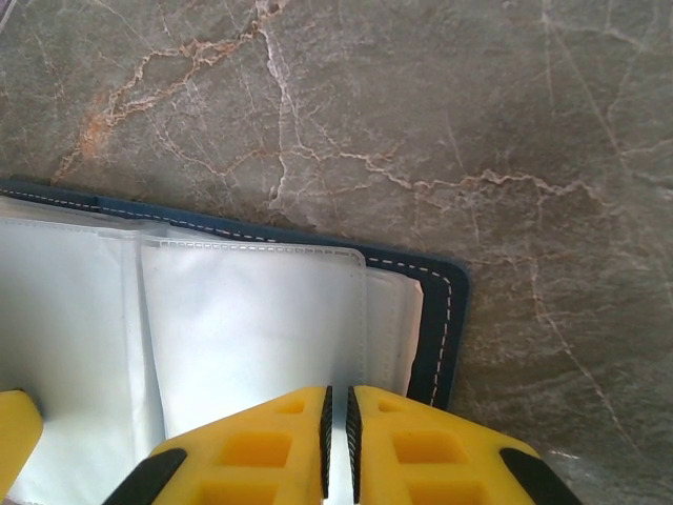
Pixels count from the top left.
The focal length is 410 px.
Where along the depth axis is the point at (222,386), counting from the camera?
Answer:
4.1 inches
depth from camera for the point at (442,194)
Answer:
3.2 inches
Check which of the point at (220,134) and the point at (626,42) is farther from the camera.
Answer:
the point at (220,134)
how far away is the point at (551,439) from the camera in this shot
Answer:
3.3 inches
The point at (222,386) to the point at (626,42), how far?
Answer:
4.3 inches
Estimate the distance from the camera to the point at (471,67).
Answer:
3.0 inches
